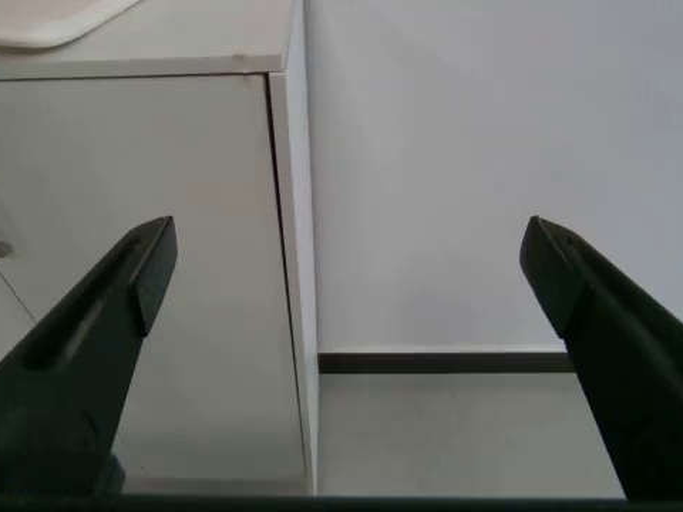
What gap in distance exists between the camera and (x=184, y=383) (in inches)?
19.44

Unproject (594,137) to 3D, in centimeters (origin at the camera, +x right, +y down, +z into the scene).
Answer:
(31.0, -14.6, 58.3)

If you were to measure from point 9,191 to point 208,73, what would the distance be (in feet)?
0.603

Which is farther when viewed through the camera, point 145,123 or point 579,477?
point 579,477

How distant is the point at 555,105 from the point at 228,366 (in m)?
0.476

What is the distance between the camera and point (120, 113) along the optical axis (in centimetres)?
29.8

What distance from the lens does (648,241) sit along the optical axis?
69.4 centimetres

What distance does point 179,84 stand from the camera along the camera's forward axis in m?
0.287

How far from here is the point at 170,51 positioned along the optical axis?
285 millimetres

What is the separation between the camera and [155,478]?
63.9cm

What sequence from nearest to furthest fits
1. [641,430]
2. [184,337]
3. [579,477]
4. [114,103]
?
[641,430] < [114,103] < [184,337] < [579,477]

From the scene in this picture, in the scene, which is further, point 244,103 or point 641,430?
point 244,103

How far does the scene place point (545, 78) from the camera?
535 millimetres

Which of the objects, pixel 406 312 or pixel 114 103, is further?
pixel 406 312

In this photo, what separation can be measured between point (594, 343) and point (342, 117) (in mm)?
501

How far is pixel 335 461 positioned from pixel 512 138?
0.532 meters

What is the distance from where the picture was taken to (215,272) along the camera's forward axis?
390 mm

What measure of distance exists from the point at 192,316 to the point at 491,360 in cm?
58.7

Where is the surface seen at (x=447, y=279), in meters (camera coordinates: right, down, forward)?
(0.165, 0.037, 0.735)

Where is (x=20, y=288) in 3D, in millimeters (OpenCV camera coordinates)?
(-284, 28, 397)

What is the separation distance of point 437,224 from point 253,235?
364 mm

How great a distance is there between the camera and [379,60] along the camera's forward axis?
517mm

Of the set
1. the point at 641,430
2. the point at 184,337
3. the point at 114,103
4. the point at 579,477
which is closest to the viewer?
the point at 641,430
